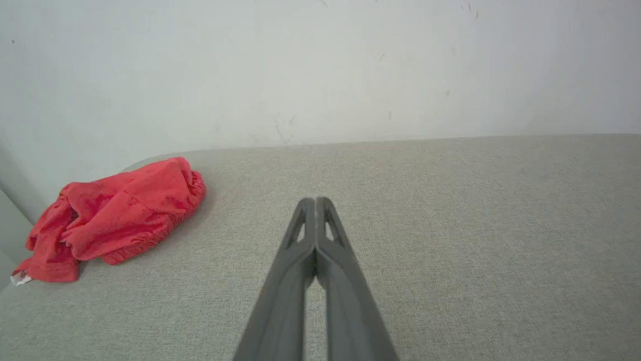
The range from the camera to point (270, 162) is 0.45 meters.
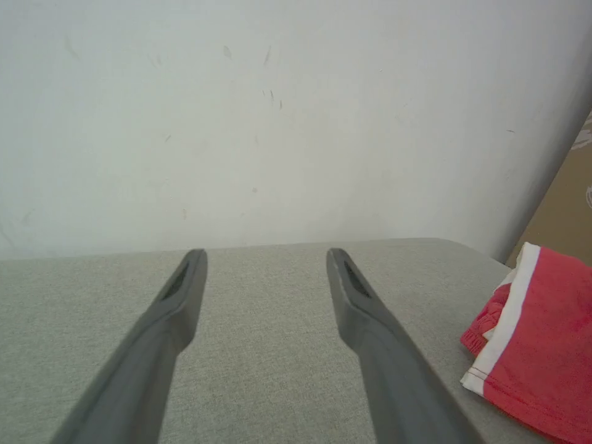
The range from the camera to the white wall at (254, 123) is 0.50 meters.
